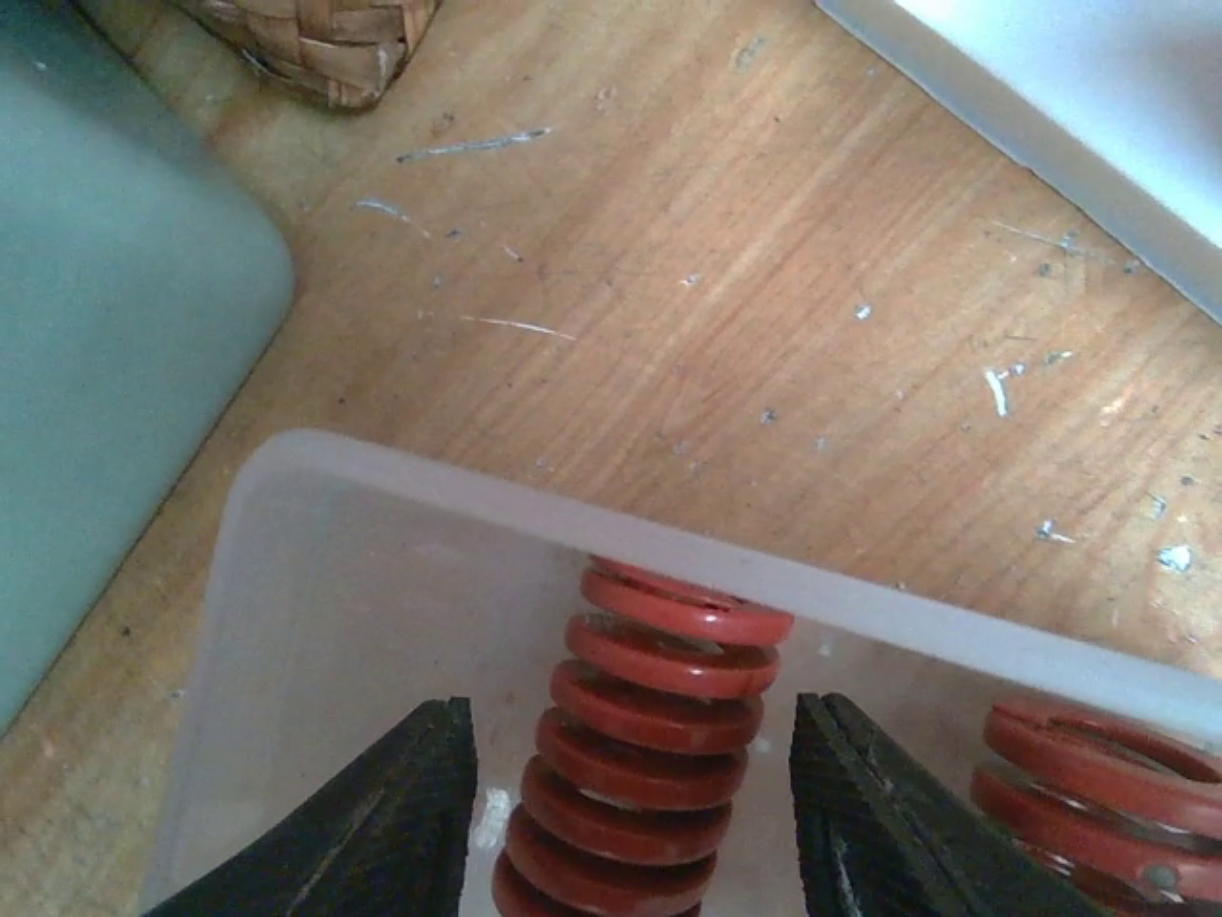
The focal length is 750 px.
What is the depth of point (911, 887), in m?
0.06
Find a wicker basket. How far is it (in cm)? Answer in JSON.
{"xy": [337, 48], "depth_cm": 13.4}
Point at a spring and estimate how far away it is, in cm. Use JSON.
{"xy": [634, 774], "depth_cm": 9.1}
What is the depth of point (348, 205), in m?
0.15
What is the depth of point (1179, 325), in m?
0.10
